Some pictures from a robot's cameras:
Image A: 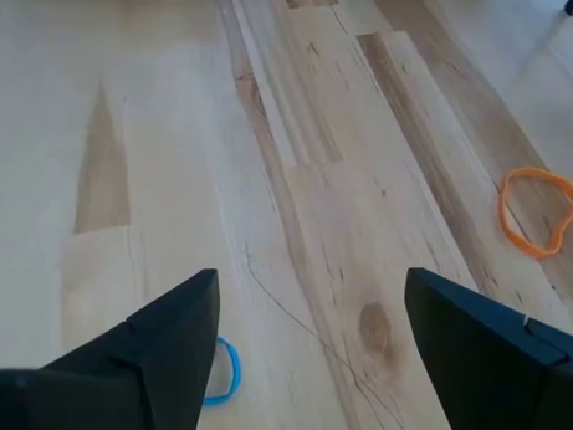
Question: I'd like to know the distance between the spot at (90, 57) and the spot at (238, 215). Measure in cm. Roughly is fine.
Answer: 17 centimeters

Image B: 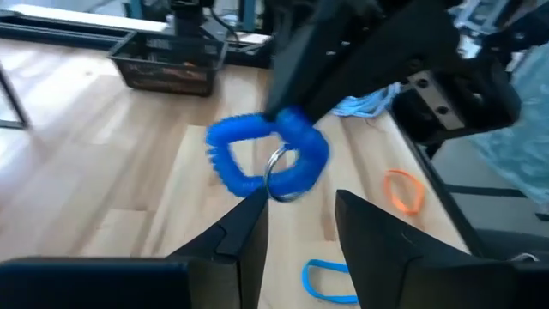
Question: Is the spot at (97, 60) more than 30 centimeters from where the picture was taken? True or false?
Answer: True

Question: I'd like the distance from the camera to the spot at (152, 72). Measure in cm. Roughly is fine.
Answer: 40 centimeters

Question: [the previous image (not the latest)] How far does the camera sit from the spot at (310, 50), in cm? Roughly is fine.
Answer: 31 centimeters

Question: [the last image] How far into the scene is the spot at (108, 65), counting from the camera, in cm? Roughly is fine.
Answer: 47 centimeters

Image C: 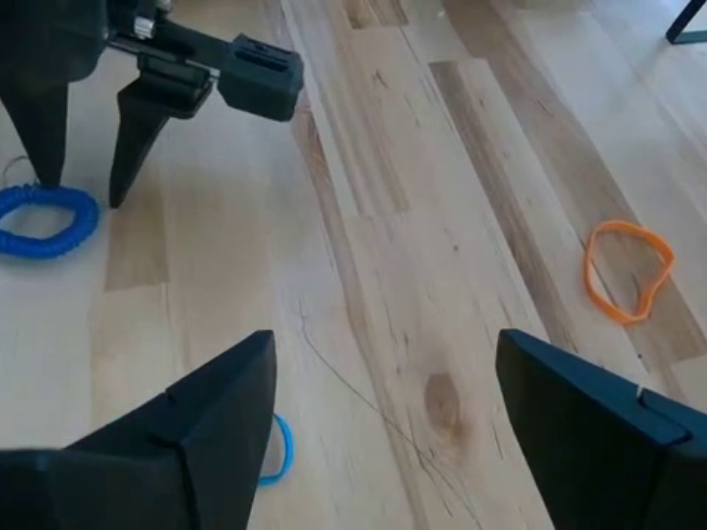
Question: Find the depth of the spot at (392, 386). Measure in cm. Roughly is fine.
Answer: 23 centimeters

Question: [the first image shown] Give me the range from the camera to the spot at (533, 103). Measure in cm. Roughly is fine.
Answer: 30 centimeters

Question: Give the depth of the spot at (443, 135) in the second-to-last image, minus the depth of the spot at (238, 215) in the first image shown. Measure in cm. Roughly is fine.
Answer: -8 centimeters

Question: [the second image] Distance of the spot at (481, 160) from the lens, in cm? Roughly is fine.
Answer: 195 centimeters

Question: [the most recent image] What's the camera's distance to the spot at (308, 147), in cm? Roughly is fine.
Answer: 29 centimeters

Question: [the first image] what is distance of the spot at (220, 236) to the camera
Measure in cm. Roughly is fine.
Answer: 23 centimeters

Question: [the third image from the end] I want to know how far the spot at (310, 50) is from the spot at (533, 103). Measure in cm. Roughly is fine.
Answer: 17 centimeters

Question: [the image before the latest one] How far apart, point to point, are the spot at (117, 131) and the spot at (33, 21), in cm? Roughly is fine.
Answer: 39 centimeters

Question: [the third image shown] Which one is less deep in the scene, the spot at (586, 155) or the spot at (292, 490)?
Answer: The spot at (292, 490)

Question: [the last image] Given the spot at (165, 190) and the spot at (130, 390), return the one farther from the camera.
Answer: The spot at (165, 190)

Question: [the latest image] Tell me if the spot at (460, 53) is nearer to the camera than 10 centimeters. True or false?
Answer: False

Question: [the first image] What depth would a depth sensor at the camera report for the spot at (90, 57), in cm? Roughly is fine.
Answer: 28 centimeters

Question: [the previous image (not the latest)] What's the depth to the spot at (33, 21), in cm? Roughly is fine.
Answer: 52 centimeters

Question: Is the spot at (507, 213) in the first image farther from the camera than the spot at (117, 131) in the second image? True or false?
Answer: False

